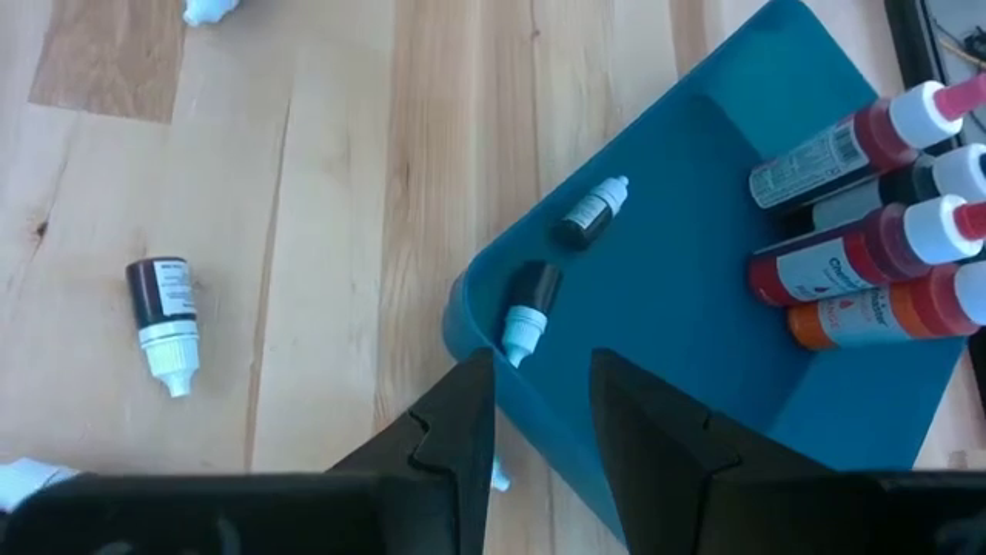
[request] Gripper needs to go left or right to reach the white cap seen at (922, 125)?
[reply] right
[request] Gripper needs to go left or right to reach the dark bottle seen at (580, 228)?
[reply] right
[request] Gripper needs to go left or right to reach the red-capped food coloring bottle seen at (929, 307)?
[reply] right
[request] how much further does the gripper need to advance to be level with the red-capped food coloring bottle seen at (929, 307)
(Unit: mm) Just the number.
[reply] 108
[request] In the tool frame, what's the up-or-down component of the offset to the white cap seen at (922, 125) from the tool axis? (Unit: mm) Just the number. Use signs: + is up.
[reply] 42
